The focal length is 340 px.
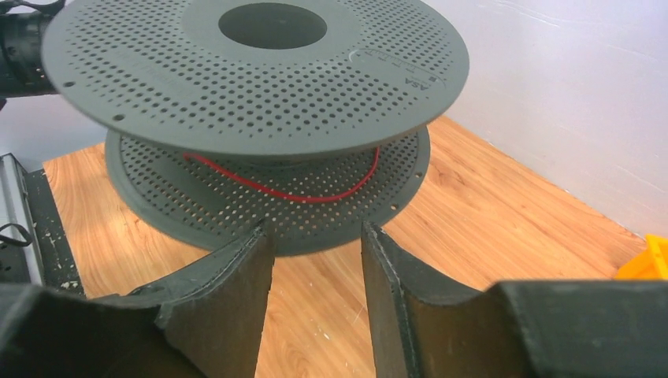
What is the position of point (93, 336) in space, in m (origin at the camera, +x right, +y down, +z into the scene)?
(-0.030, 0.019, 0.042)

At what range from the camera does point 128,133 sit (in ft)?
0.357

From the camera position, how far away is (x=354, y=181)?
7.62 inches

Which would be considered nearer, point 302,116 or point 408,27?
point 302,116

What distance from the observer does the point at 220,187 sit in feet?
0.588

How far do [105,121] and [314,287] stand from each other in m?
0.373

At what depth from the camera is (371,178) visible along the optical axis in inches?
7.75

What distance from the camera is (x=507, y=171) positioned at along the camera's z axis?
625 millimetres

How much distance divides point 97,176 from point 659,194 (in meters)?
0.877

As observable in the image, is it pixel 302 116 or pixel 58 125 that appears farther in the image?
pixel 58 125

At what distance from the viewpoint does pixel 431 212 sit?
1.792 ft

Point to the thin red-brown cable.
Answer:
(309, 199)

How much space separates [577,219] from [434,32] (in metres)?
0.537

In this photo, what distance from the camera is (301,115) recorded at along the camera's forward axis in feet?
0.394

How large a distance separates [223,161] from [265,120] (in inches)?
3.33

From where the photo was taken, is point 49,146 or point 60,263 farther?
point 49,146

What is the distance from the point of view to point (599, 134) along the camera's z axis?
1.710 feet

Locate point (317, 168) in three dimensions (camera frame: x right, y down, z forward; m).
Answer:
(-0.007, -0.011, 0.197)
